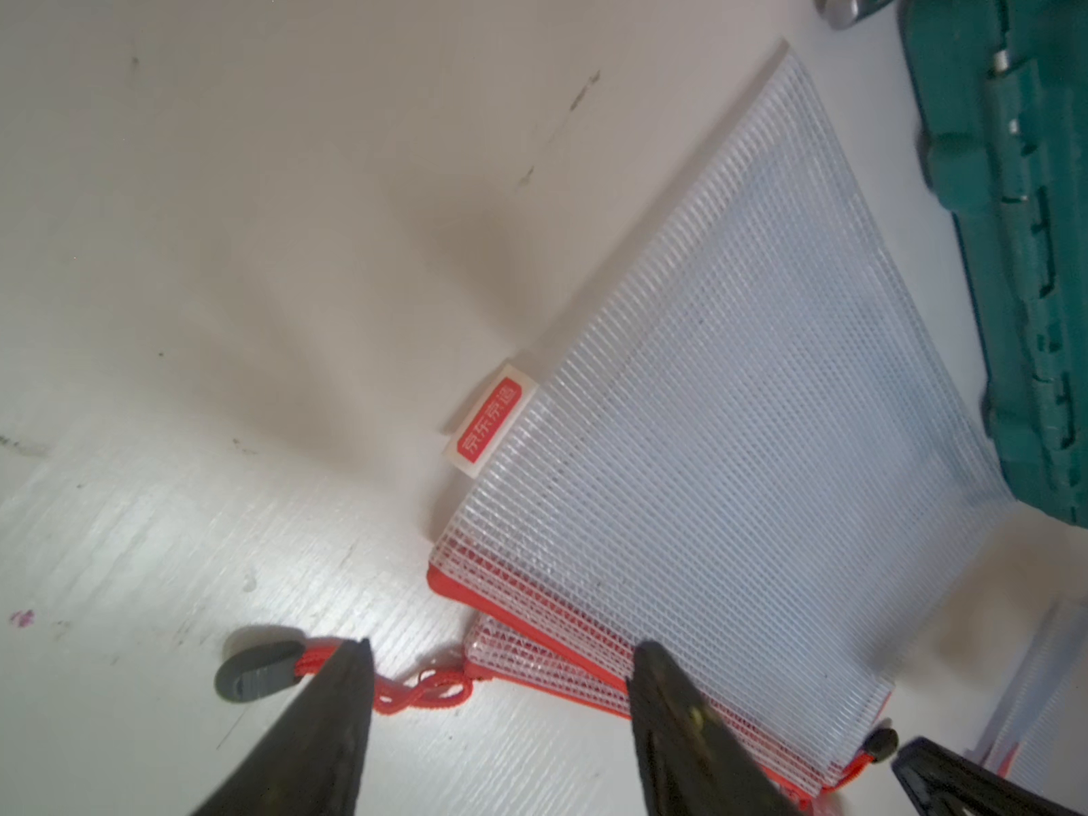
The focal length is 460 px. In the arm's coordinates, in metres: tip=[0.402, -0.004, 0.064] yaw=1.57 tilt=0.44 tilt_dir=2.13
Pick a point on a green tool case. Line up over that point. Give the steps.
Green tool case: pixel (1032, 75)
Spot straight below the gripper: (450, 559)
Error right in the picture ≈ 0.153 m
Error up in the picture ≈ 0.122 m
Picture right, in the arm's axes = (cos(yaw), sin(yaw)) = (cos(1.57), sin(1.57)) = (0.001, 1.000)
Picture up, in the arm's axes = (-sin(yaw), cos(yaw)) = (-1.000, 0.001)
Move = error right × picture right + error up × picture up = 0.153 × (0.001, 1.000) + 0.122 × (-1.000, 0.001) = (-0.122, 0.153) m
Goal = tip + move = (0.402, -0.004) + (-0.122, 0.153) = (0.280, 0.149) m
Distance to move = √((-0.122)² + 0.153²) = 0.196 m
Lined up to begin with (within 0.02 m)? 0.196 ≥ 0.02, so no
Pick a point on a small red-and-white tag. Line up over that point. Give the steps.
Small red-and-white tag: pixel (493, 415)
Spot straight below the gripper: (450, 559)
Error right in the picture ≈ 0.014 m
Error up in the picture ≈ 0.038 m
Picture right, in the arm's axes = (cos(yaw), sin(yaw)) = (cos(1.57), sin(1.57)) = (0.001, 1.000)
Picture up, in the arm's axes = (-sin(yaw), cos(yaw)) = (-1.000, 0.001)
Move = error right × picture right + error up × picture up = 0.014 × (0.001, 1.000) + 0.038 × (-1.000, 0.001) = (-0.038, 0.014) m
Goal = tip + move = (0.402, -0.004) + (-0.038, 0.014) = (0.364, 0.010) m
Distance to move = √((-0.038)² + 0.014²) = 0.040 m
Lined up to begin with (within 0.02 m)? 0.040 ≥ 0.02, so no
